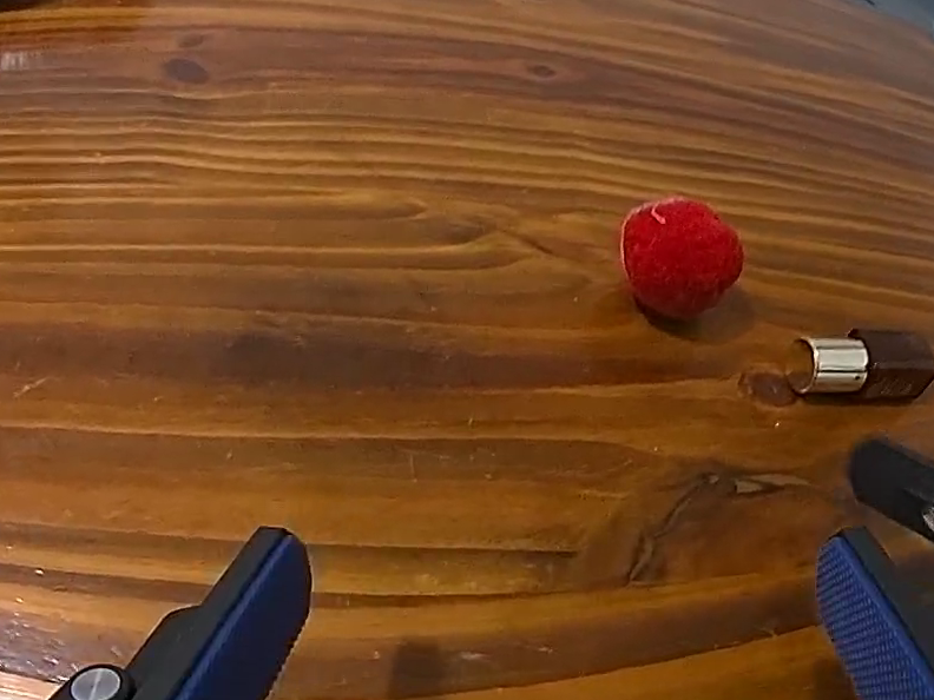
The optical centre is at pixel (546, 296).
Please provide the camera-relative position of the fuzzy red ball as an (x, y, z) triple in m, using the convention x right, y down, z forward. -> (0.038, -0.026, 0.221)
